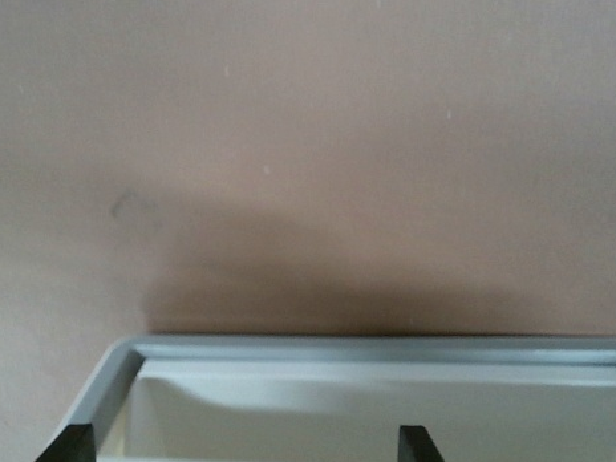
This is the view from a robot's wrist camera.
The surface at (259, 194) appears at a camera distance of 242 mm.
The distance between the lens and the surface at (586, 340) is 258 mm.
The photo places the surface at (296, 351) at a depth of 264 mm.
